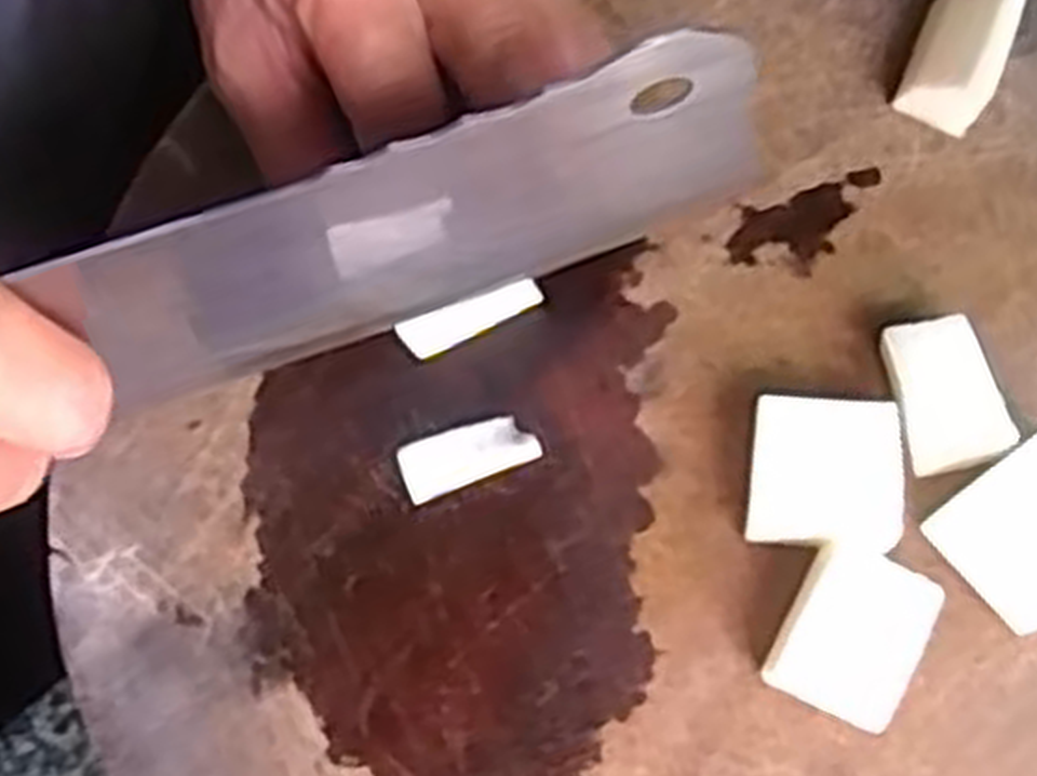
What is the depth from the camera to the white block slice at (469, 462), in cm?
31.3
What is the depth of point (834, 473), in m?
0.293
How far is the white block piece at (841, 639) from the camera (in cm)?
29.5
